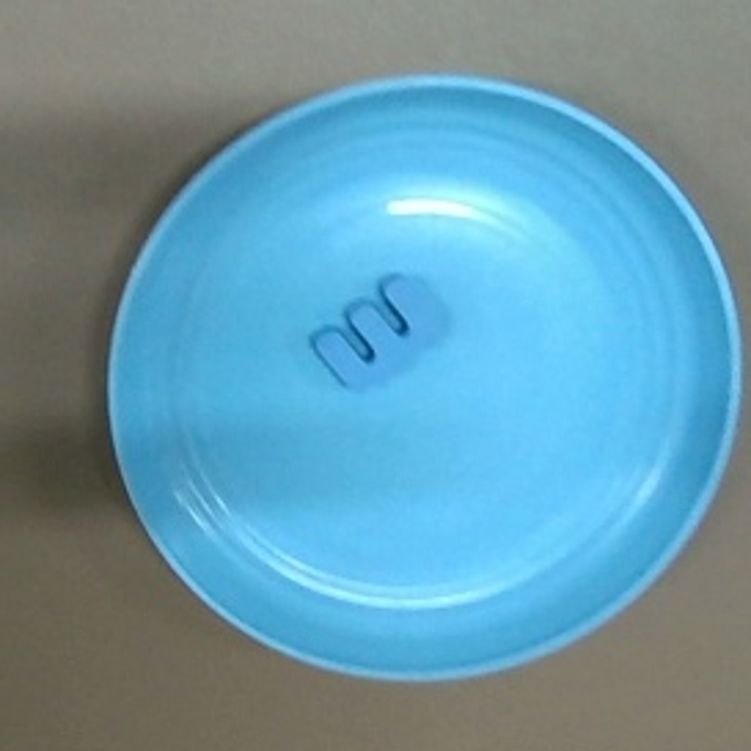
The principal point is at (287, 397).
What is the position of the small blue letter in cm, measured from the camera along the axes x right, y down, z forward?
(2.7, -2.1, 33.9)
